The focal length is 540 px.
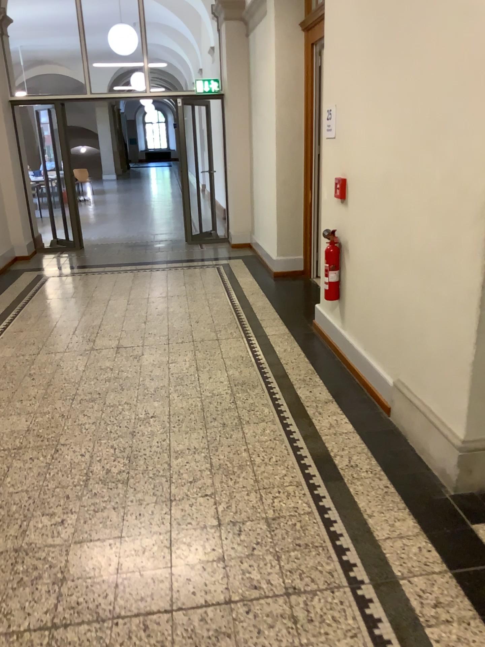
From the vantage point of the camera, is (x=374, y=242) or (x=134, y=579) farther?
(x=374, y=242)

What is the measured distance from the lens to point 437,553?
79.6 inches

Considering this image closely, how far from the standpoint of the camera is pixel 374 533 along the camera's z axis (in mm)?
2141

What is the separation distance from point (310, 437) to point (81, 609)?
4.67 ft

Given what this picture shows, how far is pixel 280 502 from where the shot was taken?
2359 millimetres

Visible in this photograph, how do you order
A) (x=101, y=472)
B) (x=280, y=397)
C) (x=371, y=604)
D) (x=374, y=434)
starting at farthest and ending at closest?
(x=280, y=397) → (x=374, y=434) → (x=101, y=472) → (x=371, y=604)

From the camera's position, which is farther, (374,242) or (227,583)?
(374,242)

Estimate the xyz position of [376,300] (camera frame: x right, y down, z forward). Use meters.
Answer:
(0.81, -0.09, 3.22)

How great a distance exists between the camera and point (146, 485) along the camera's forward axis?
2.51 m

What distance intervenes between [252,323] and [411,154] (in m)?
2.34

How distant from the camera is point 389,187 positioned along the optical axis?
2900mm

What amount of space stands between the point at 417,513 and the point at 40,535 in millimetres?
1564

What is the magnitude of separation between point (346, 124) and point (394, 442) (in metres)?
2.06

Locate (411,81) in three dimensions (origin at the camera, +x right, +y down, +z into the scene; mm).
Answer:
(798, -1103, 2512)

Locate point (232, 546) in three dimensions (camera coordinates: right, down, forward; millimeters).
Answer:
(-36, 906, 2117)

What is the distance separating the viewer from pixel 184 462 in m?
2.69

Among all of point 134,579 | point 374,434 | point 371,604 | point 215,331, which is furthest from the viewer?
point 215,331

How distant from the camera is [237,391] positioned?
345 centimetres

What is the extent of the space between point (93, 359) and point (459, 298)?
2714 millimetres

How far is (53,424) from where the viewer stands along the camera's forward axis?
10.2ft

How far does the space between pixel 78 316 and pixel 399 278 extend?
3.13 metres

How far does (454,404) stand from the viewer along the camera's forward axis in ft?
7.66

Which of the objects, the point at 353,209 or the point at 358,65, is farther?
the point at 353,209
